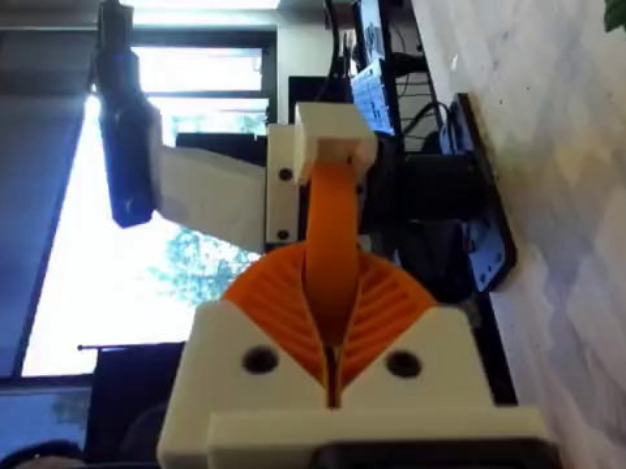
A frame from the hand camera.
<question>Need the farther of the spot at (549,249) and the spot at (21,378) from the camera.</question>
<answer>the spot at (21,378)</answer>
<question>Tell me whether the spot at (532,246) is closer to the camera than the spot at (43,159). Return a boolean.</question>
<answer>true</answer>
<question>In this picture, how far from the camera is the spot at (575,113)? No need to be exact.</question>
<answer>about 304 mm</answer>
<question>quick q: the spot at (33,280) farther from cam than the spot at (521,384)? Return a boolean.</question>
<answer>true</answer>
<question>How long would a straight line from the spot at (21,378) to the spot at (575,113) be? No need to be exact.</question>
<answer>about 1888 mm</answer>
